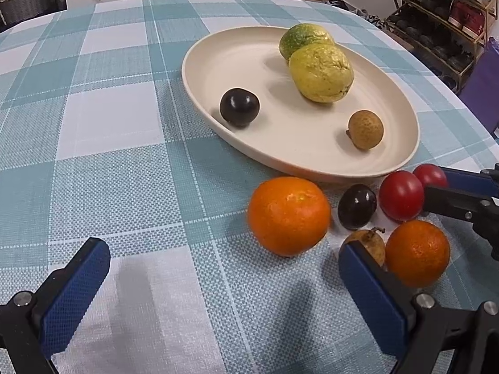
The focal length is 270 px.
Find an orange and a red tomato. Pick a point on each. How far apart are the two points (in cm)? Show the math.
Orange: pixel (289, 211), depth: about 11.7 cm
Red tomato: pixel (400, 196), depth: about 13.9 cm
Gap across the image: about 7.7 cm
Depth gap = 13.9 - 11.7 = 2.2 cm
Total distance = sqrt(gap across the image^2 + depth gap^2) = sqrt(7.7^2 + 2.2^2) = 8.0 cm
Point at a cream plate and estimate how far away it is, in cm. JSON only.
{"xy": [296, 136], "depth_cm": 18.9}
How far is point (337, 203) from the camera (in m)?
0.160
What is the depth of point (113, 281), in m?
0.117
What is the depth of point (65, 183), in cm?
14.9
